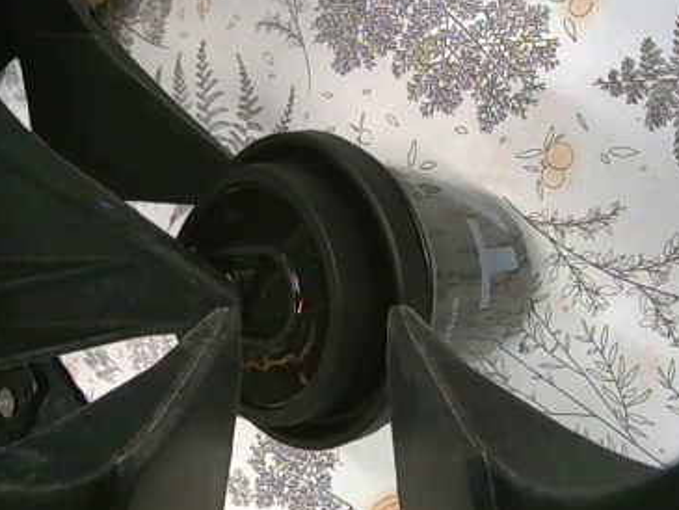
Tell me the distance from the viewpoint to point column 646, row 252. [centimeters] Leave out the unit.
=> 24.2
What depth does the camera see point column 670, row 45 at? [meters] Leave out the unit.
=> 0.236
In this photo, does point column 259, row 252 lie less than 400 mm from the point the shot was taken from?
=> Yes
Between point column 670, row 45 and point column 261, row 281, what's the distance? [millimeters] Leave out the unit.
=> 153
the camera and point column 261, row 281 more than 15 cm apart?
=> Yes
